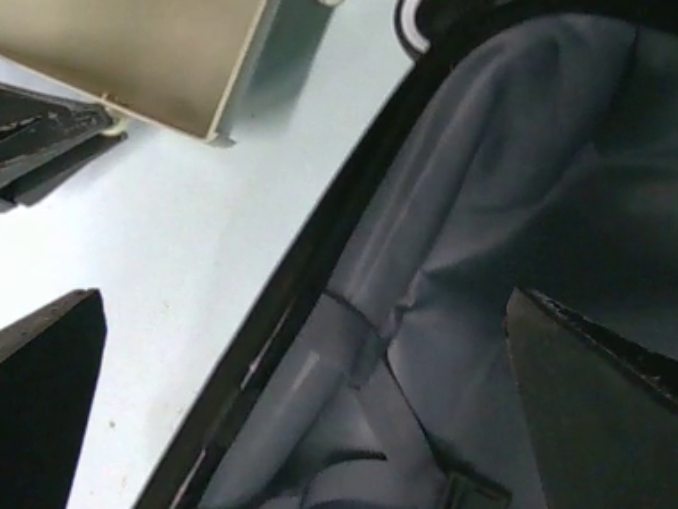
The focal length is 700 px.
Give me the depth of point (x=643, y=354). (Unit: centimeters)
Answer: Maybe 10.6 centimeters.
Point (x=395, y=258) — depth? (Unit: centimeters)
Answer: It's about 28.4 centimeters away.
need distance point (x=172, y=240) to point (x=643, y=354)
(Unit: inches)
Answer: It comes to 14.5 inches.
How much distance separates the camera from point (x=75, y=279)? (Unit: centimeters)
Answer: 47.7 centimeters.
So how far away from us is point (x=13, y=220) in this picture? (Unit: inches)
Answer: 20.2 inches, roughly.
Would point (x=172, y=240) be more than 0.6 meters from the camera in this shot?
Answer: no
